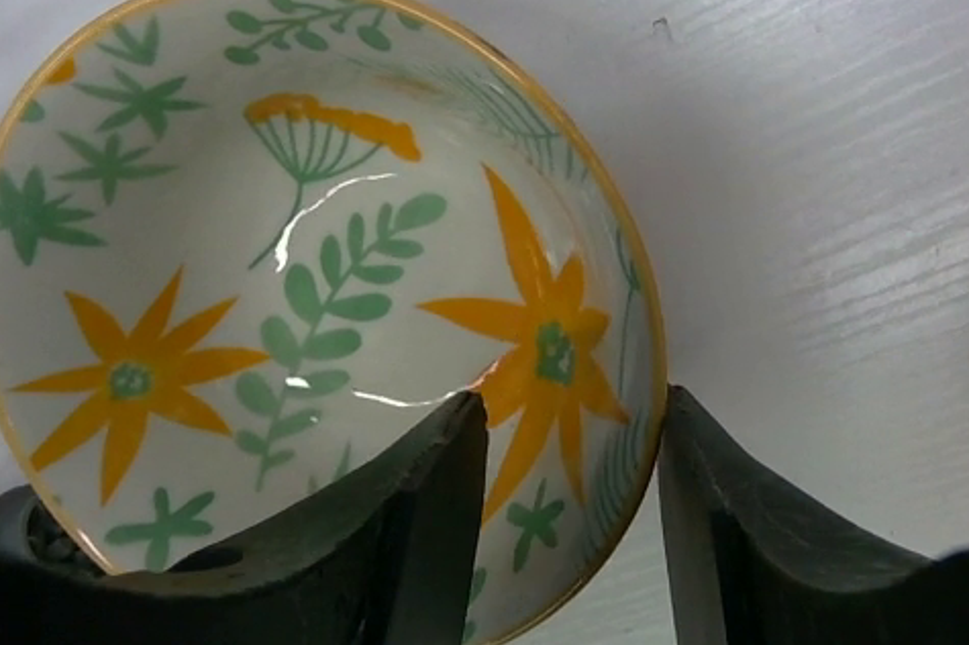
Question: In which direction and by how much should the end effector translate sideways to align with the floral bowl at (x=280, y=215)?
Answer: Left: 6.2 centimetres

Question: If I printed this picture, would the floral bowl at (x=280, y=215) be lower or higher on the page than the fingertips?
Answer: Higher

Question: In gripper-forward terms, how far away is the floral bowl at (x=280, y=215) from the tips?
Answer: 4.2 centimetres

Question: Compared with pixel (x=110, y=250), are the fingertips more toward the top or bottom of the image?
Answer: Bottom

